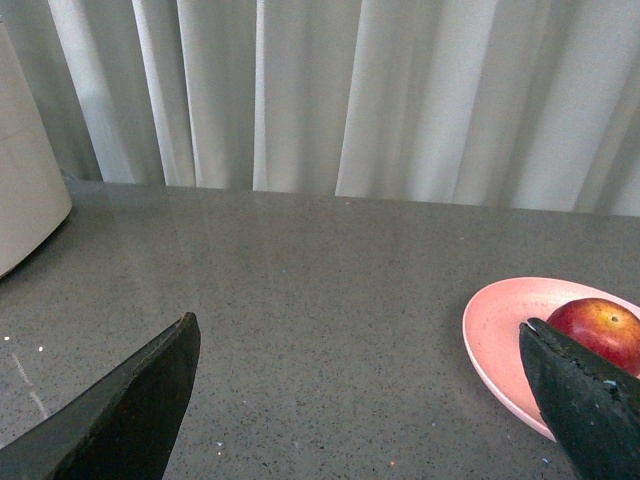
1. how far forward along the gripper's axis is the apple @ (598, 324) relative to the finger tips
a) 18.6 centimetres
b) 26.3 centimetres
a)
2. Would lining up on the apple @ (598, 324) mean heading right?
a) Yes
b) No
a)
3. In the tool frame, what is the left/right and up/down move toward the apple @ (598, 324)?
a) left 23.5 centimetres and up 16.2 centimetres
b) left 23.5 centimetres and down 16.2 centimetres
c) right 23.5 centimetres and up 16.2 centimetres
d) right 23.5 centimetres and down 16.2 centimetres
d)
